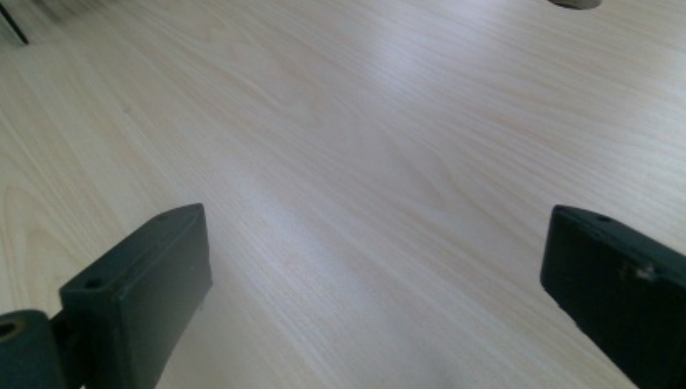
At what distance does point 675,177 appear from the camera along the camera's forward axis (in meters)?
0.196

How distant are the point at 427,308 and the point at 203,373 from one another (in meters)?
0.097

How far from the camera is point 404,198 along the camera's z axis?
194mm

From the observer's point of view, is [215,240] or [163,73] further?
[163,73]

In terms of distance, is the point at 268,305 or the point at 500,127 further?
the point at 500,127

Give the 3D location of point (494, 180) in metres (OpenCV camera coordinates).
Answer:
(0.084, -0.008, 0.200)

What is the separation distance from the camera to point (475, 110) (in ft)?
0.774

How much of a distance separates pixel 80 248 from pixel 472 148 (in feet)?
0.724

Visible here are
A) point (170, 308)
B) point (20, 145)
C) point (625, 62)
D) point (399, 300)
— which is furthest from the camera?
point (625, 62)

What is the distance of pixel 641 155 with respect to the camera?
8.14 inches

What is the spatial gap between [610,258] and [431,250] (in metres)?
0.103

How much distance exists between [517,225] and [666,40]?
227 mm

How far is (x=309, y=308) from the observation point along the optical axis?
160 mm

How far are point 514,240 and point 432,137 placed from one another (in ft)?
0.259

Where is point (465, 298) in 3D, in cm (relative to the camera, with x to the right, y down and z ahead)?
(5.4, 4.6, 16.0)

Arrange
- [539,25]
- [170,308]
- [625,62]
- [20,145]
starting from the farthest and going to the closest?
[539,25]
[625,62]
[20,145]
[170,308]

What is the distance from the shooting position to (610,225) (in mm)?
80

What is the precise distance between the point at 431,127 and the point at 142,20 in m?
0.286

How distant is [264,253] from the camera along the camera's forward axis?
177 millimetres

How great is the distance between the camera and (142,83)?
0.268 meters

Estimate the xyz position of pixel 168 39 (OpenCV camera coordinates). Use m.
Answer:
(-0.149, -0.133, 0.307)

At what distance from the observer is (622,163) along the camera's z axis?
20.4 cm
